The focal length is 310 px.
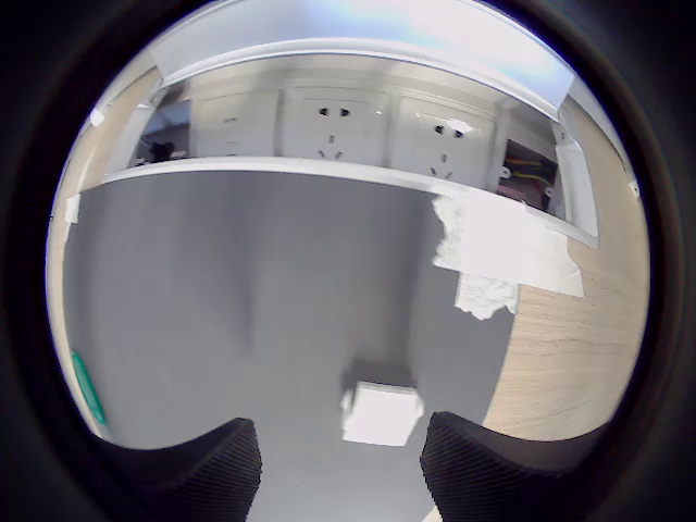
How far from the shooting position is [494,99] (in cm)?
18.6

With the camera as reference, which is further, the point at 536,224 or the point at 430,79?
the point at 430,79

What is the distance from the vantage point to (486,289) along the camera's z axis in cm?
11.3

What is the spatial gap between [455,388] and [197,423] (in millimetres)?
125

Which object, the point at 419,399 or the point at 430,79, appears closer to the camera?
the point at 419,399

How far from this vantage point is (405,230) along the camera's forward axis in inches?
4.54

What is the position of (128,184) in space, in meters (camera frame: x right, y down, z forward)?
(-0.137, -0.053, 0.123)

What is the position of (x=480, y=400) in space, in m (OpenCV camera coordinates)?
(0.057, 0.058, 0.111)

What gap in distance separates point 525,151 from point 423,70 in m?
0.116

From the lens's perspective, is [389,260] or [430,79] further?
[430,79]

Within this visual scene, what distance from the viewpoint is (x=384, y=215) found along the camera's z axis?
116 mm

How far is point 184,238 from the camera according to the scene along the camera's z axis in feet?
0.388

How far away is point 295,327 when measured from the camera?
0.376 ft

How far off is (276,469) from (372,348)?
0.082 meters

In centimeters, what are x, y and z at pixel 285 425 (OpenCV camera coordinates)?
(-2.8, 6.7, 11.3)

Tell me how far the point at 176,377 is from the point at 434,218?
139 millimetres

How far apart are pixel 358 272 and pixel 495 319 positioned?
60 mm

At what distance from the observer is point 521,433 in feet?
0.356

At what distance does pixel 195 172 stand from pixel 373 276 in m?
0.096

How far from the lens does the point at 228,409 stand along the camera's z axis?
0.373 ft

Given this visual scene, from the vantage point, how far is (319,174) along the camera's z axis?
117mm
